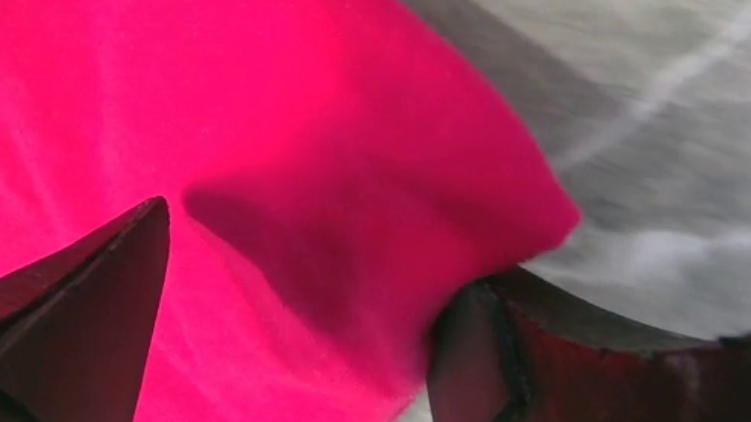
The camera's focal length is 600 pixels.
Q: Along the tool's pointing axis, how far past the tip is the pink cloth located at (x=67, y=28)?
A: About 1.7 inches
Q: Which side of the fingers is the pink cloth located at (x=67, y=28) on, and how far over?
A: Left: 2.3 inches
